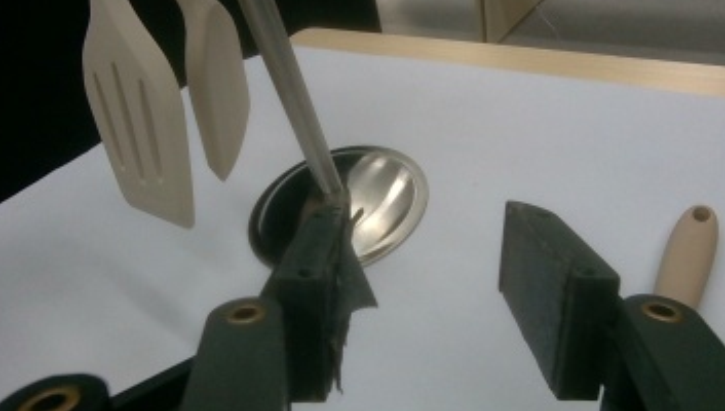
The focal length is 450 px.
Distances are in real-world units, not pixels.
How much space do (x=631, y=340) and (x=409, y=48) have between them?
561mm

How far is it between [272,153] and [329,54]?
0.658 ft

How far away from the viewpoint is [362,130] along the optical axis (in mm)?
435

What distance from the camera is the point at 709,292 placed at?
236 mm

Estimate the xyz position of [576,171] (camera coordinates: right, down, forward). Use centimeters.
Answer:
(16.1, -2.6, 32.7)

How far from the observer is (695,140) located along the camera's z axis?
0.32m

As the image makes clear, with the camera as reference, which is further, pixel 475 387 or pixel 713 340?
pixel 475 387

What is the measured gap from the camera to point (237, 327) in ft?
0.21

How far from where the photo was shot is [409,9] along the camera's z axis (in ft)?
6.84

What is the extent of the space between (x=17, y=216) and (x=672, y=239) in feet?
1.85

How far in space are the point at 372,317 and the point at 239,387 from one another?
236 mm

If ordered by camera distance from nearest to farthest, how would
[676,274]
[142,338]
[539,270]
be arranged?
[539,270], [676,274], [142,338]

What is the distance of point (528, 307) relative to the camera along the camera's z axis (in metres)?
0.08

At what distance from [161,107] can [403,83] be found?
1.082ft

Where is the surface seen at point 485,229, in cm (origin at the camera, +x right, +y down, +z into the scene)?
(8.7, 1.7, 31.1)

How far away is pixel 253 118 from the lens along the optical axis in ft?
1.64

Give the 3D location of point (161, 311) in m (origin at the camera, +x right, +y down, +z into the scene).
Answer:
(-0.143, 0.075, 0.324)

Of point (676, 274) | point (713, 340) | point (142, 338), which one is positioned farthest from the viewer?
point (142, 338)

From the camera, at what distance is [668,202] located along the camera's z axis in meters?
0.29

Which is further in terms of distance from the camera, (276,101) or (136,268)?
(276,101)

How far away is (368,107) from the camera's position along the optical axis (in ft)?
1.51

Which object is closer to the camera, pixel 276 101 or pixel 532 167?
pixel 532 167

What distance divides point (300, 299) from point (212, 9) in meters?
0.24
